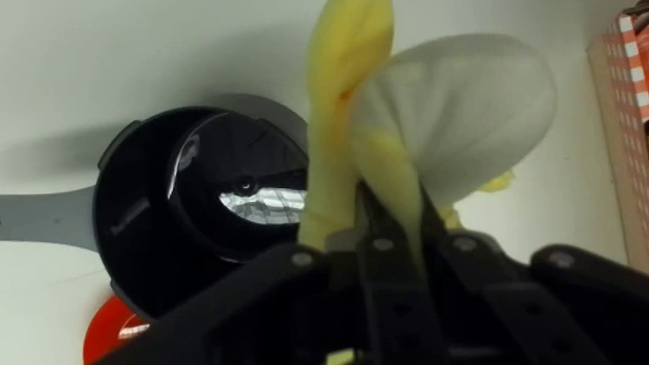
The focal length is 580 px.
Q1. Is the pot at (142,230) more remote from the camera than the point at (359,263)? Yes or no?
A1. yes

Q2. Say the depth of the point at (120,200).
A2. The distance between the lens and the point at (120,200) is 0.290 m.

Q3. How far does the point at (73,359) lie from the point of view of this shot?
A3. In this image, the depth of the point at (73,359) is roughly 0.374 m.

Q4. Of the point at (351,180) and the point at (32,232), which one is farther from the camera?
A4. Of the point at (32,232) and the point at (351,180), the one with the larger depth is the point at (32,232).

